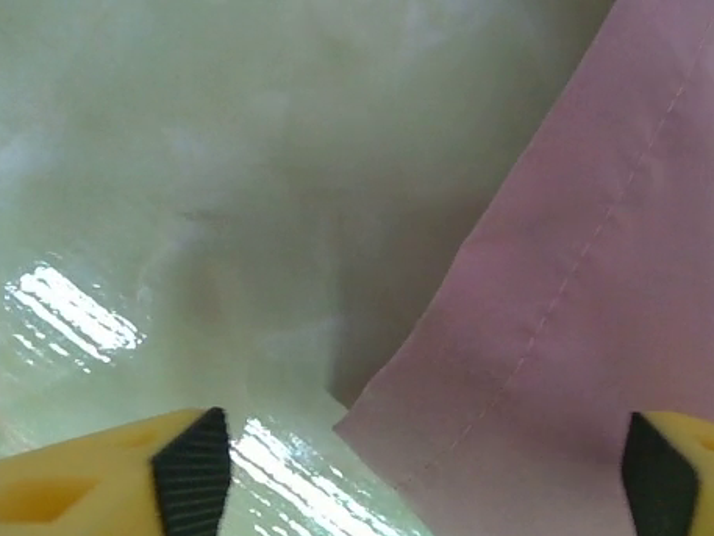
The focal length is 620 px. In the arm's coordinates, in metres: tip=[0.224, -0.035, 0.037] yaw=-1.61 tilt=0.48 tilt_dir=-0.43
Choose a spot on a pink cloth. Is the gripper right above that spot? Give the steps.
Pink cloth: at (696, 242)
Going straight down, the gripper lands at: (399, 354)
Error right in the picture: about 0.062 m
Error up in the picture: about 0.021 m
Picture right, in the arm's axes = (cos(yaw), sin(yaw)) = (cos(-1.61), sin(-1.61)) = (-0.039, -0.999)
Picture up, in the arm's axes = (-sin(yaw), cos(yaw)) = (0.999, -0.039)
Move = error right * picture right + error up * picture up = 0.062 * (-0.039, -0.999) + 0.021 * (0.999, -0.039) = (0.019, -0.063) m
Goal = tip + move = (0.224, -0.035) + (0.019, -0.063) = (0.243, -0.098) m
Length of the move = sqrt(0.019^2 + (-0.063)^2) = 0.066 m
Lined up (within 0.02 m)? 0.066 >= 0.02, so no
